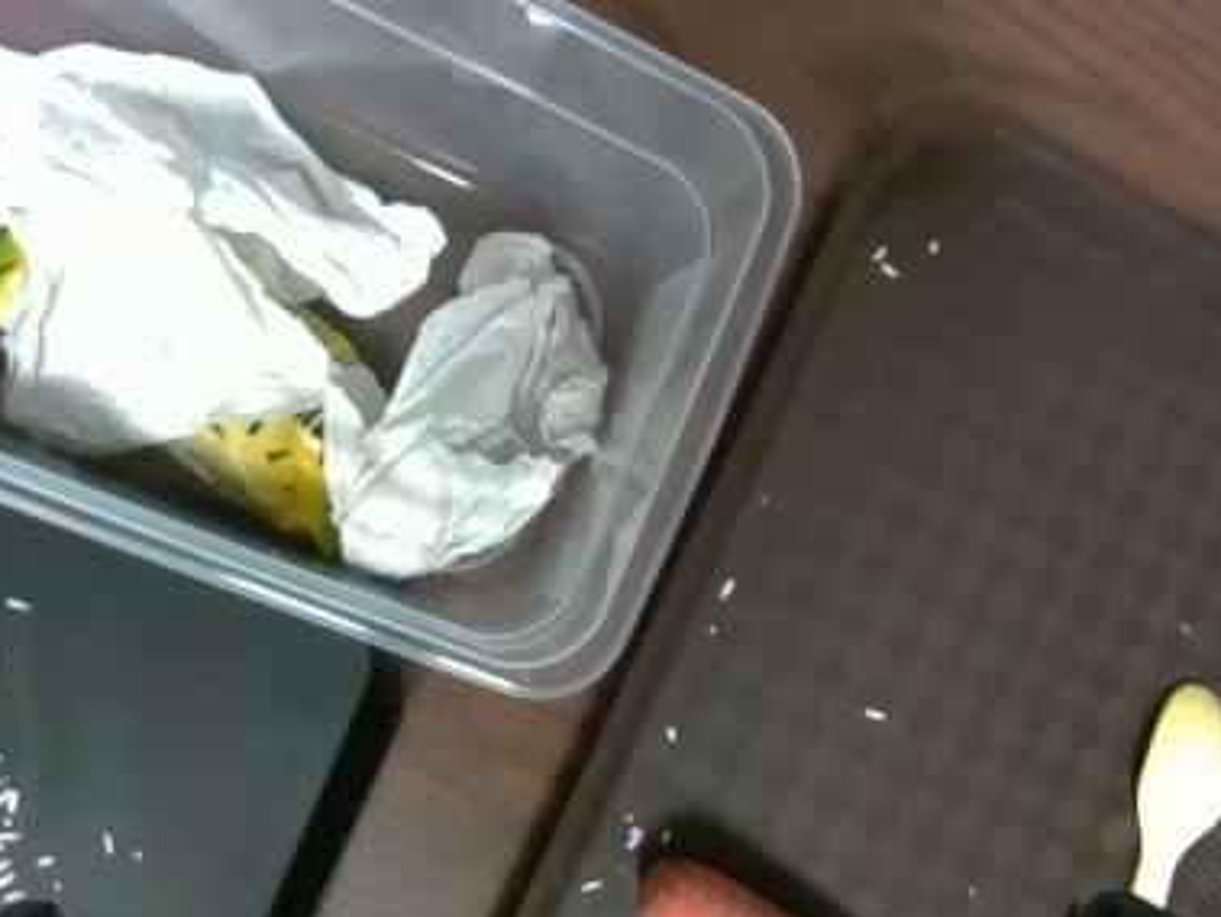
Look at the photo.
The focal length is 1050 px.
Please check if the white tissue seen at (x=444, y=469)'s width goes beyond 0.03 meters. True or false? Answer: True
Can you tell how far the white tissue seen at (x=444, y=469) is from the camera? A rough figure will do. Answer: 0.26 meters
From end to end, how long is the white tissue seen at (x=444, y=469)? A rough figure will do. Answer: 0.09 meters
